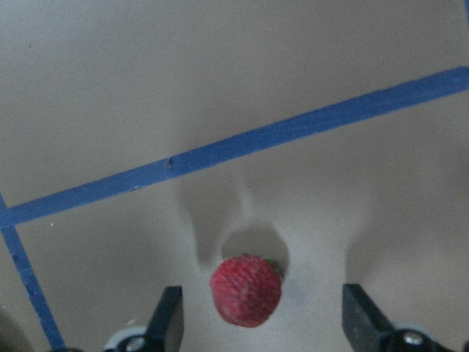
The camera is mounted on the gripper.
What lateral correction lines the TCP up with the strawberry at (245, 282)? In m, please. 0.008 to the left
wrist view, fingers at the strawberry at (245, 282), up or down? up
